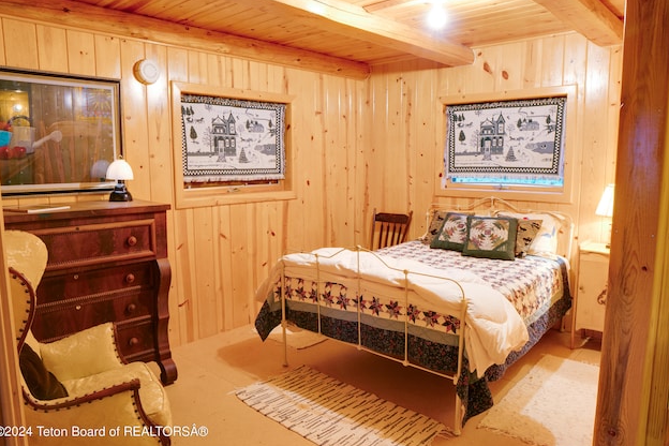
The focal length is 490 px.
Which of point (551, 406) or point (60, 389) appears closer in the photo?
point (60, 389)

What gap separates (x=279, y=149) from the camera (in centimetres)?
442

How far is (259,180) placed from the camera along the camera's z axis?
14.5ft

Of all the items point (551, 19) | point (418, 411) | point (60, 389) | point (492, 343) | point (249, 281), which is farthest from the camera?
point (249, 281)

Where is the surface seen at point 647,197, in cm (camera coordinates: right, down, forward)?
(91, -7, 143)

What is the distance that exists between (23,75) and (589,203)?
3969mm

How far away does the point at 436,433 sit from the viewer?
8.34ft

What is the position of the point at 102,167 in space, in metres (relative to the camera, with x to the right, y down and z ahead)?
(-1.52, -0.36, 3.24)

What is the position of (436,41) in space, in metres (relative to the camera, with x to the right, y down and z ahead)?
(0.81, -1.43, 3.89)

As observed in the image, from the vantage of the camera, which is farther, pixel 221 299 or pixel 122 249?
pixel 221 299

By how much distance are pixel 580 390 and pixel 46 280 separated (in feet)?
10.2

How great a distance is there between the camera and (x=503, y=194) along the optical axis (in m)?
4.26

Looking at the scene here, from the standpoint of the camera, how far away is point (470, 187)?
176 inches

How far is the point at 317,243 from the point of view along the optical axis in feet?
15.8

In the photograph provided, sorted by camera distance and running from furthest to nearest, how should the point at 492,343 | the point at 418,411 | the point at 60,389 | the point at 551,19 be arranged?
the point at 551,19
the point at 418,411
the point at 492,343
the point at 60,389

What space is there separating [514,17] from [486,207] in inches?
62.7

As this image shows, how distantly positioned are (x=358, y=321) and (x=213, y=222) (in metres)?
1.62

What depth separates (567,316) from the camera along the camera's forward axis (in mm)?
3977

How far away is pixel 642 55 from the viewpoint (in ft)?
4.66

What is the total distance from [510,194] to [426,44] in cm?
145

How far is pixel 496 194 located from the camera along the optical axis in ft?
14.0

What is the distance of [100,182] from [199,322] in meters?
1.32

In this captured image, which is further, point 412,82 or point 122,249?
point 412,82
